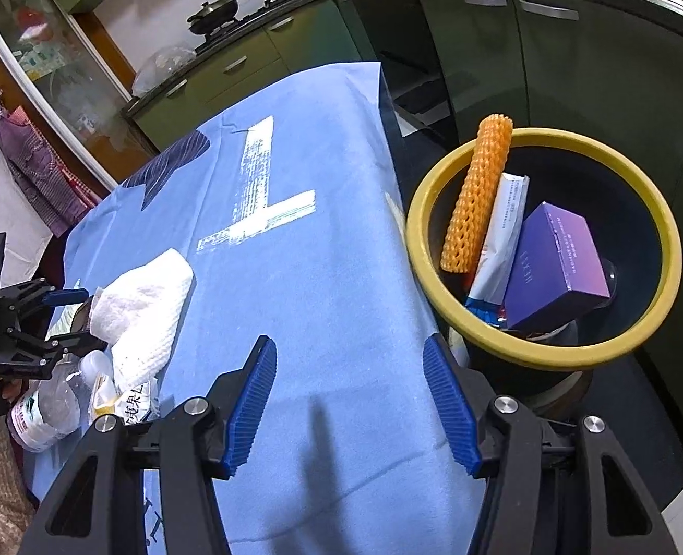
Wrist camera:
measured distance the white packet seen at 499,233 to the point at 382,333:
14 centimeters
